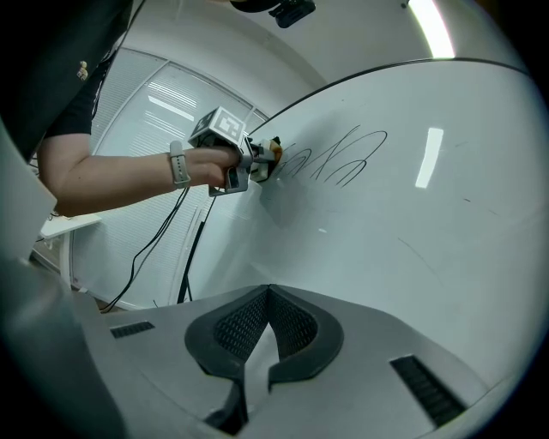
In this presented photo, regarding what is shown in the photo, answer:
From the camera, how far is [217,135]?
0.196 metres

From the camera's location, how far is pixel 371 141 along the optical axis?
152mm

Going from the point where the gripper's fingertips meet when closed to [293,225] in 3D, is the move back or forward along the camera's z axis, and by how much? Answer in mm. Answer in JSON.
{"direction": "forward", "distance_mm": 104}

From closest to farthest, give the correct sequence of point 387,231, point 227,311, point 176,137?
1. point 227,311
2. point 387,231
3. point 176,137

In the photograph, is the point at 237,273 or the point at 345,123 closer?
the point at 345,123

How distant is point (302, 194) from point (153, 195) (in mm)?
261

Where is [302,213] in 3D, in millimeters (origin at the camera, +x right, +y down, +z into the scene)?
(47, -6, 207)

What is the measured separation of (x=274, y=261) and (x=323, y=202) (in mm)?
125

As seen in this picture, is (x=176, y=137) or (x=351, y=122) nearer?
(x=351, y=122)

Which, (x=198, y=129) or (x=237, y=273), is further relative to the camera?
(x=237, y=273)

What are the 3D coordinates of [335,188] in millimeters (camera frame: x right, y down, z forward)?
(92, -43, 177)

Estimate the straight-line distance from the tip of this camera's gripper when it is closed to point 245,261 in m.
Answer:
0.180

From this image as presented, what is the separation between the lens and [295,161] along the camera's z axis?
270 mm

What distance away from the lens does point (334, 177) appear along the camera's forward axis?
0.185 meters

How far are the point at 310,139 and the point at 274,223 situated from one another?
0.205 metres

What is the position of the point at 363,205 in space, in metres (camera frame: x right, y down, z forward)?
(0.110, -0.015, 0.140)

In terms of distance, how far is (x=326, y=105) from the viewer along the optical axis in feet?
0.856

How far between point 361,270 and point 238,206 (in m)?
0.371

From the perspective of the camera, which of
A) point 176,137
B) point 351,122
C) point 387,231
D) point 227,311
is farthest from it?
point 176,137

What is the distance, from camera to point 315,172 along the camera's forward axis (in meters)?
0.217

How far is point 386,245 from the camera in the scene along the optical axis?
10.7cm

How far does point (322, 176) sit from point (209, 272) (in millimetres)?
452

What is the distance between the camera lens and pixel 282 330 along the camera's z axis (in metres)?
0.077

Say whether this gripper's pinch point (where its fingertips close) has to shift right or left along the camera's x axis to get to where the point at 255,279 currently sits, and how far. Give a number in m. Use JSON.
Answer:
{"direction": "left", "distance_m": 0.028}

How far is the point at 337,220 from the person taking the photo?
0.522 feet

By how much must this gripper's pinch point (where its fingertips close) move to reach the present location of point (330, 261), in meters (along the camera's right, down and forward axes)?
(0.077, 0.001, 0.039)

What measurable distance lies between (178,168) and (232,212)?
26.2cm
